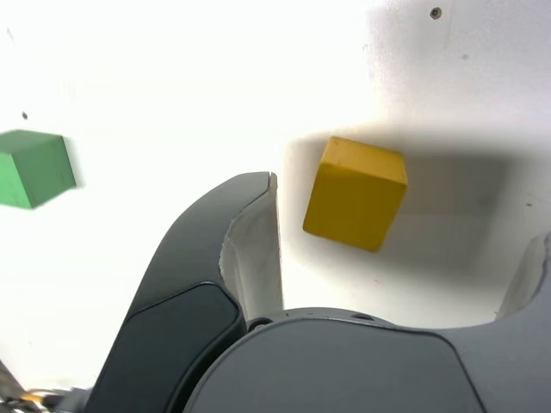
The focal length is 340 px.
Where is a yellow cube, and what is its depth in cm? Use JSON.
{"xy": [355, 192], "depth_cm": 15.6}
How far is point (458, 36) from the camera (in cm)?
14.9
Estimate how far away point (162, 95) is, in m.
0.200
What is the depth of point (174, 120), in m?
0.206
